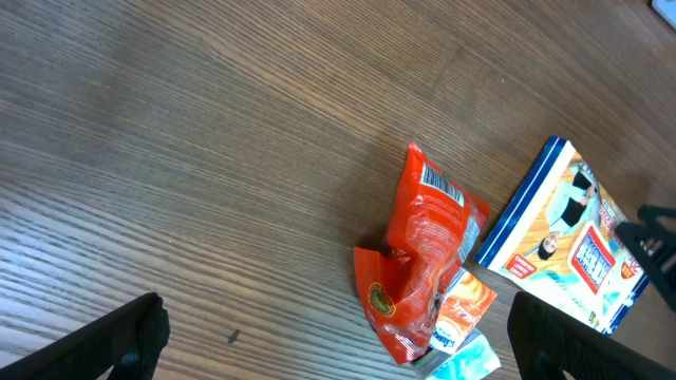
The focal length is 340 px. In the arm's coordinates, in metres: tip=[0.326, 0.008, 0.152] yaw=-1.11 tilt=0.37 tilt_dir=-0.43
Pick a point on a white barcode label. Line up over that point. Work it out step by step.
White barcode label: at (433, 179)
Where the gripper would land: (272, 187)
Gap right in the image: about 0.113 m
Gap up in the image: about 0.007 m
Image right, in the arm's axes = (cos(yaw), sin(yaw)) = (cos(-1.11), sin(-1.11)) = (0.445, -0.896)
Image up, in the arm's axes = (-sin(yaw), cos(yaw)) = (0.896, 0.445)
Move = gap right * image right + gap up * image up = 0.113 * (0.445, -0.896) + 0.007 * (0.896, 0.445) = (0.057, -0.098) m
Goal = tip + move = (0.326, 0.008) + (0.057, -0.098) = (0.383, -0.090) m
Distance to move = sqrt(0.057^2 + (-0.098)^2) = 0.113 m
Already lined up (within 0.02 m)? 0.113 >= 0.02, so no
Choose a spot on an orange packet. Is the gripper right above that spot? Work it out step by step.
Orange packet: at (470, 296)
Where the gripper would land: (272, 187)
Gap right in the image: about 0.163 m
Gap up in the image: about -0.100 m
Image right, in the arm's axes = (cos(yaw), sin(yaw)) = (cos(-1.11), sin(-1.11)) = (0.445, -0.896)
Image up, in the arm's axes = (-sin(yaw), cos(yaw)) = (0.896, 0.445)
Move = gap right * image right + gap up * image up = 0.163 * (0.445, -0.896) + (-0.100) * (0.896, 0.445) = (-0.017, -0.191) m
Goal = tip + move = (0.326, 0.008) + (-0.017, -0.191) = (0.309, -0.183) m
Distance to move = sqrt((-0.017)^2 + (-0.191)^2) = 0.192 m
Lined up (within 0.02 m)? 0.192 >= 0.02, so no
